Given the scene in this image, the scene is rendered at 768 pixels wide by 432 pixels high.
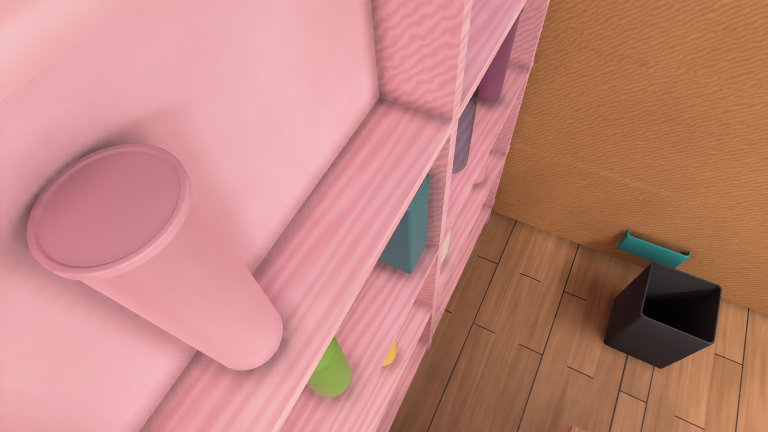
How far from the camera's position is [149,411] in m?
0.558

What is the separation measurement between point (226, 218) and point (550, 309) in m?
2.068

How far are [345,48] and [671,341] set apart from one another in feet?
6.224

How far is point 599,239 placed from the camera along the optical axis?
2.292 meters

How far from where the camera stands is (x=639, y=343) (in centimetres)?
198.5

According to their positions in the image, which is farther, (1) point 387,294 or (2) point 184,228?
(1) point 387,294

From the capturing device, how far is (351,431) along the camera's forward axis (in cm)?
143.0

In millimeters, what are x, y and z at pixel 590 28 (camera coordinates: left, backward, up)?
(-685, -1462, 622)

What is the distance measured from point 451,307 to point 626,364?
2.825 ft

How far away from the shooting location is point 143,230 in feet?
1.009

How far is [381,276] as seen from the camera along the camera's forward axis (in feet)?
3.904

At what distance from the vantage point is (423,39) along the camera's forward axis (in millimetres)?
687

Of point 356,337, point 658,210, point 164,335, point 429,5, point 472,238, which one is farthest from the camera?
point 472,238

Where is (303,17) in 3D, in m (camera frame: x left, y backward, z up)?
(0.099, -0.543, 0.244)

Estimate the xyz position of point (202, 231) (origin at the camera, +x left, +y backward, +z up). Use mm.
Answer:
(145, -353, -12)

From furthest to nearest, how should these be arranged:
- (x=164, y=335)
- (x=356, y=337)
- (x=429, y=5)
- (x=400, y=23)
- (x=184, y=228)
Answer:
1. (x=356, y=337)
2. (x=400, y=23)
3. (x=429, y=5)
4. (x=164, y=335)
5. (x=184, y=228)

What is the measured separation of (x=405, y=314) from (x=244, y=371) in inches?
23.52

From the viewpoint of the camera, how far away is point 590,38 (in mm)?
1488

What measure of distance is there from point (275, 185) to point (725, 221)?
1970 millimetres

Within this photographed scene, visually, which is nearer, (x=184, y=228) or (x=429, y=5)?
(x=184, y=228)

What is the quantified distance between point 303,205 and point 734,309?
2458mm

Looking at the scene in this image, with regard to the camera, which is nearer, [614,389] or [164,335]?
[164,335]

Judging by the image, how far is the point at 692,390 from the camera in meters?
2.029
